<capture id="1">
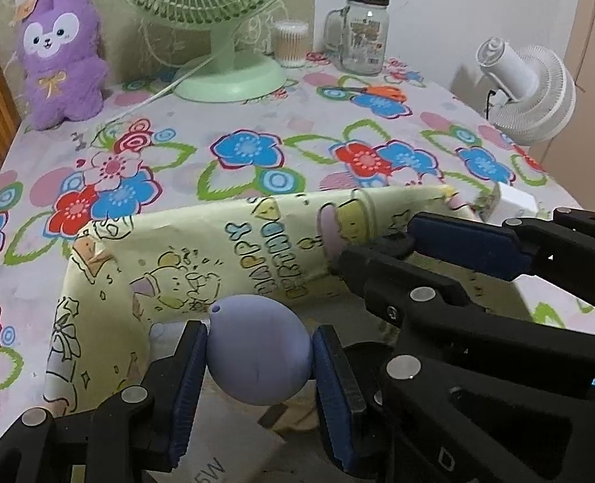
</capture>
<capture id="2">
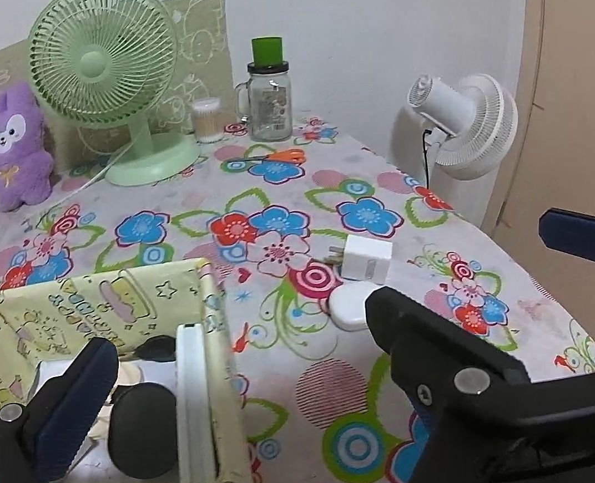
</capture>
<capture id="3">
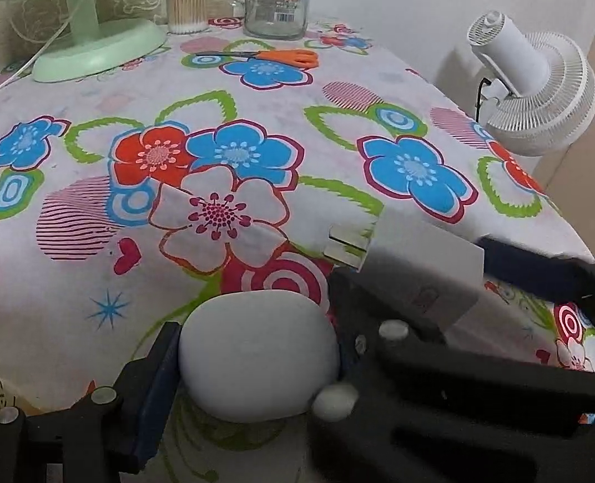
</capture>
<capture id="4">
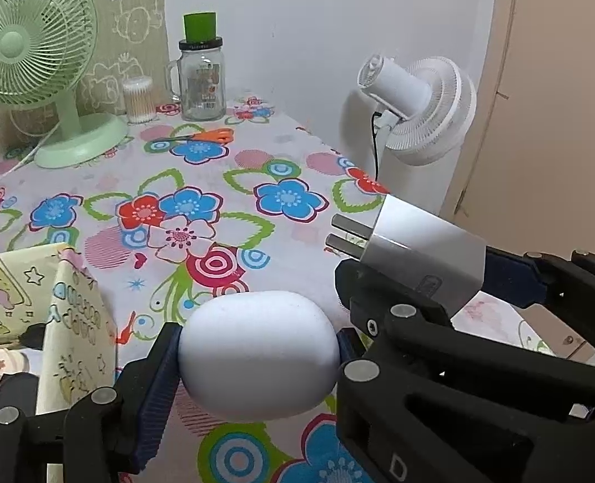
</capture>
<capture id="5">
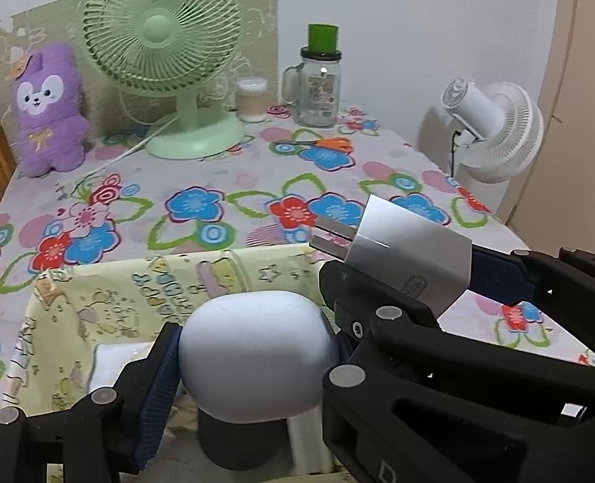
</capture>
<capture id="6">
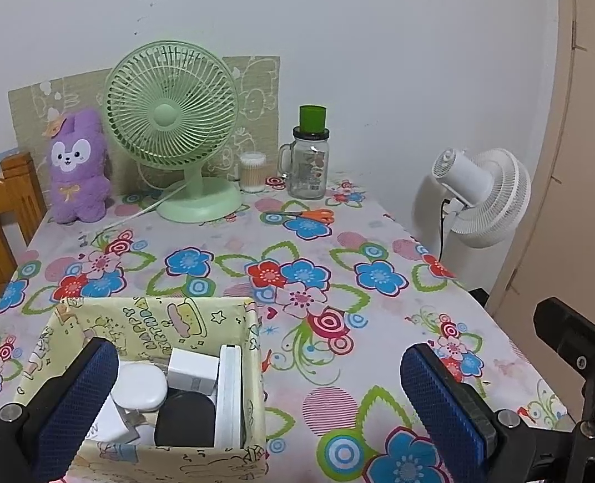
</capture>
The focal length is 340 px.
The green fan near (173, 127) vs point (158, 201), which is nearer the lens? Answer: The green fan near (173, 127)
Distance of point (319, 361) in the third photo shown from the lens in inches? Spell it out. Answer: Four inches
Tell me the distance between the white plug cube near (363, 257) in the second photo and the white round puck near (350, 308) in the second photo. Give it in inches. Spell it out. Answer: Two inches
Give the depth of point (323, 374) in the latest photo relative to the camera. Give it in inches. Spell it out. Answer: Fourteen inches
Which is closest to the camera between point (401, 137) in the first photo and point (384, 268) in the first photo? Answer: Point (384, 268) in the first photo
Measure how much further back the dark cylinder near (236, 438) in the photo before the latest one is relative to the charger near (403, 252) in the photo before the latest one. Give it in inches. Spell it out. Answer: Three inches
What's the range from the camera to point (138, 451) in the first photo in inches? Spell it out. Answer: Two inches
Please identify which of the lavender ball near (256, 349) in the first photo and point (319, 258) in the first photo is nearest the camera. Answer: The lavender ball near (256, 349) in the first photo
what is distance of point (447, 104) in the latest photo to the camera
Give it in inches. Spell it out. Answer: Thirty-four inches
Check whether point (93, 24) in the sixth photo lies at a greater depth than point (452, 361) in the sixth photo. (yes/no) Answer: Yes
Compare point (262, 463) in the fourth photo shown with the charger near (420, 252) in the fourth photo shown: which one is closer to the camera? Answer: The charger near (420, 252) in the fourth photo shown
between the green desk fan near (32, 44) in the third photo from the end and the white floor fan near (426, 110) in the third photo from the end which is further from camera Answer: The white floor fan
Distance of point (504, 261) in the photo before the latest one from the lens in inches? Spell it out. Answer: Four inches
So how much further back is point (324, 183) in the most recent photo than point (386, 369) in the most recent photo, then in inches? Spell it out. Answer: Thirteen inches
